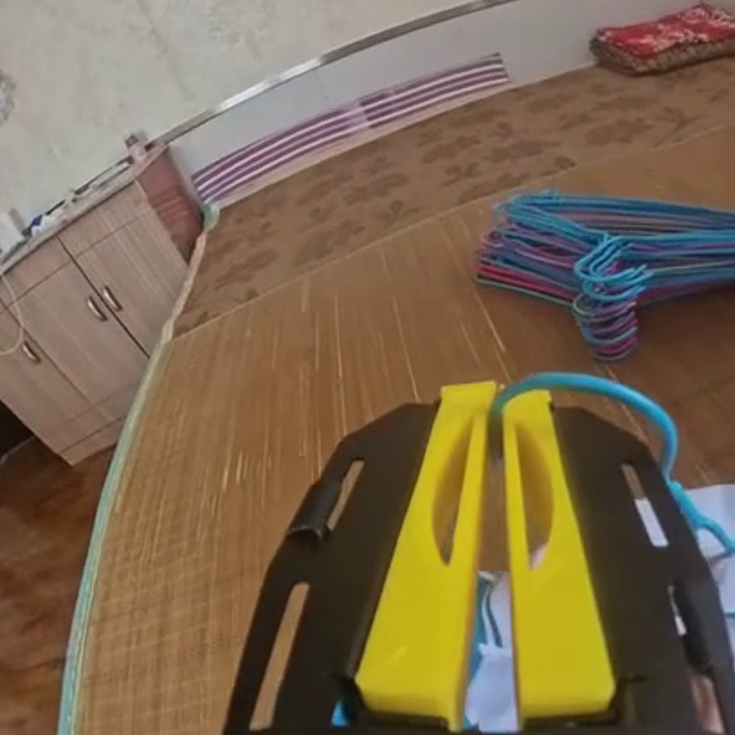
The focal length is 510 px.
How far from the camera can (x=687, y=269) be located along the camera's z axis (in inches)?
21.00

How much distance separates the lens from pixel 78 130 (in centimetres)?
173.9

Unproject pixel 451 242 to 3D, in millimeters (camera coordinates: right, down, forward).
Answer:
(159, -248, 977)

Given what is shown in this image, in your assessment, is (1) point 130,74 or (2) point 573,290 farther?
(1) point 130,74

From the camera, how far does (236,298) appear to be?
122.6cm

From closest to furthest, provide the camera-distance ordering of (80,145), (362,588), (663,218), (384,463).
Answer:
(362,588) → (384,463) → (663,218) → (80,145)

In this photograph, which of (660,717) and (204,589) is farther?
(204,589)

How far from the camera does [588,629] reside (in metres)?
0.06

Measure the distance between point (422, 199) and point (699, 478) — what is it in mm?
971

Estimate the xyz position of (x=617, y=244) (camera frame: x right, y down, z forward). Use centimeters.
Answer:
(29.2, -15.2, 54.6)

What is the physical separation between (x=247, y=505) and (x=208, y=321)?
637mm

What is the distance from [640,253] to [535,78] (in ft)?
5.17

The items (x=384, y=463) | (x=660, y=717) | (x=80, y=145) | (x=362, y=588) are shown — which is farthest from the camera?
(x=80, y=145)

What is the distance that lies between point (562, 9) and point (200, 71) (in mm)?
1366

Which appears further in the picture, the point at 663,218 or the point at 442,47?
the point at 442,47

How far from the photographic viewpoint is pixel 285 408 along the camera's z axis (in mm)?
808

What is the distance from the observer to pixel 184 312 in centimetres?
132.1

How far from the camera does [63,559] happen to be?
1.71m

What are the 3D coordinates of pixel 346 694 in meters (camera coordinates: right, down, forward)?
(-0.005, 0.045, 0.063)

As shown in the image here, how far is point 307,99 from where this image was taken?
5.780ft

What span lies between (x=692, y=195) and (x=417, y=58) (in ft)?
4.28

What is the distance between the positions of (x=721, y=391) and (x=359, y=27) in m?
1.76

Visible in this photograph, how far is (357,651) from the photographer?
0.07 m
